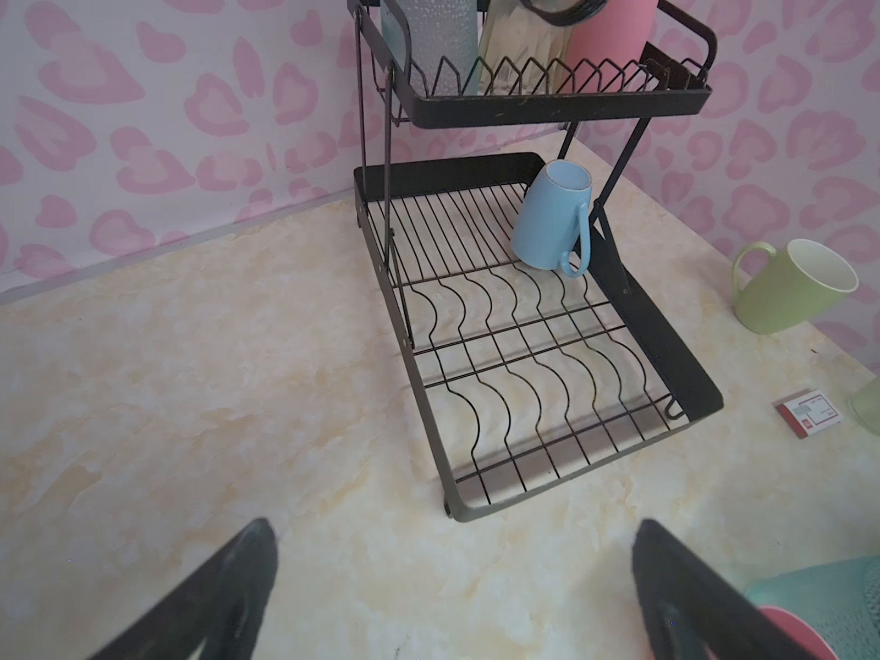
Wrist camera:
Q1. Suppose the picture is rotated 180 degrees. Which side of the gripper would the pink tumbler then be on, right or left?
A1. Left.

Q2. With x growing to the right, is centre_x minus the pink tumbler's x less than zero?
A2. Yes.

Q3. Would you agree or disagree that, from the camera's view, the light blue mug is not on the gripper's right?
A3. Disagree.

